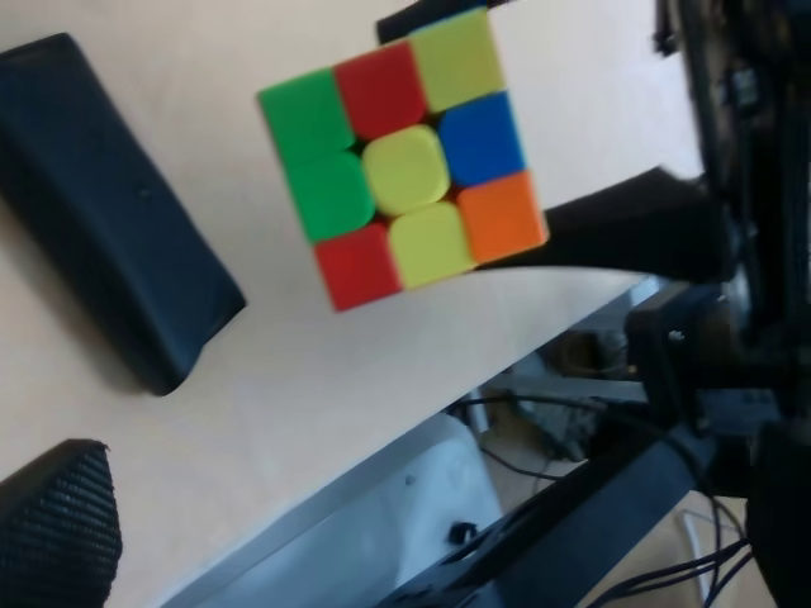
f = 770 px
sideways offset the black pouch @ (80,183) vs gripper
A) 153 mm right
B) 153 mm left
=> B)
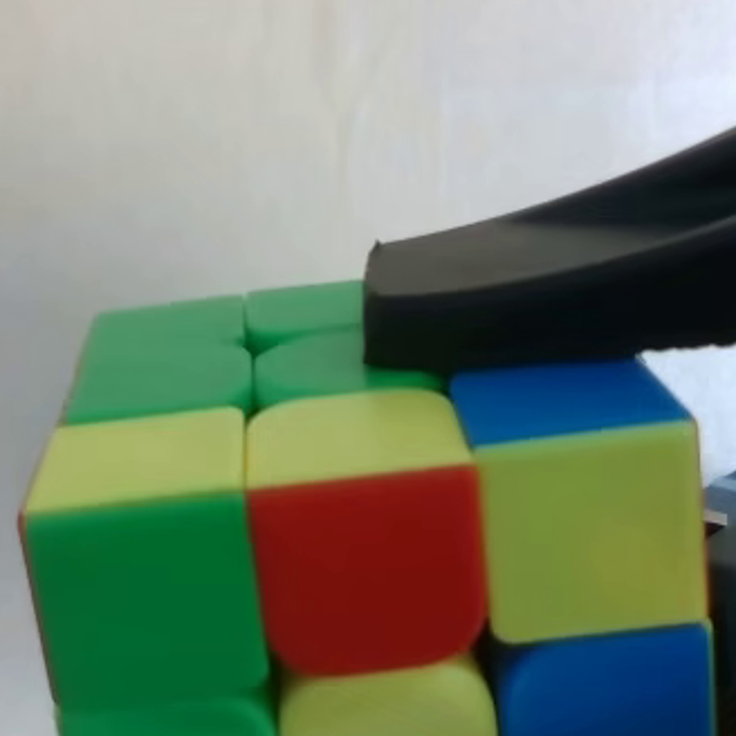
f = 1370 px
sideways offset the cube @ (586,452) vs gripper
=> 18 mm right
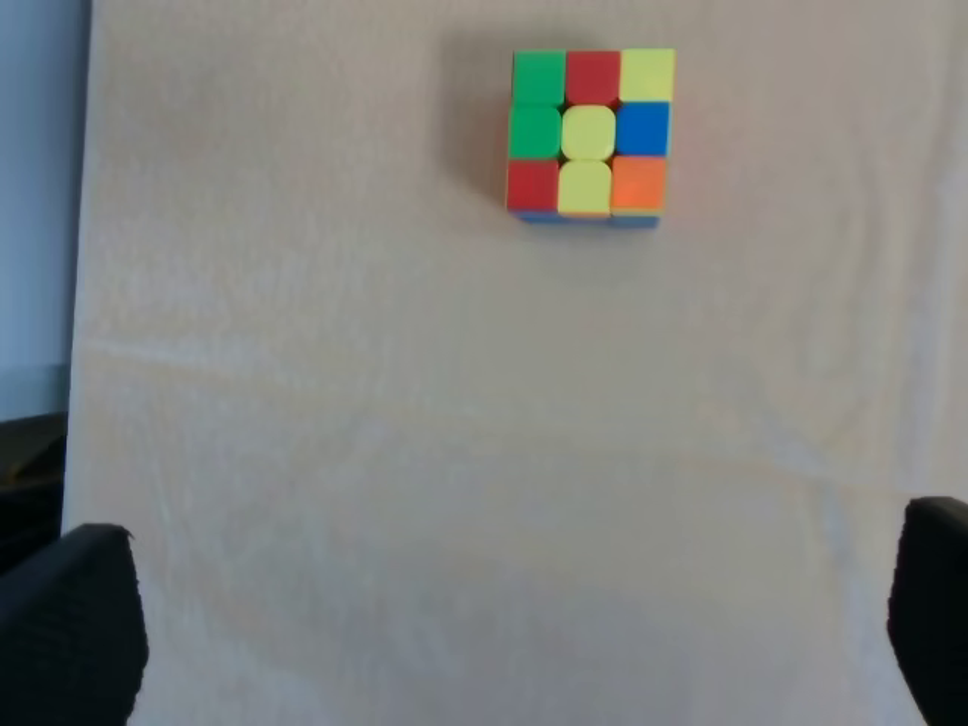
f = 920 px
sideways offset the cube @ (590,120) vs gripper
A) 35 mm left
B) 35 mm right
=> B)
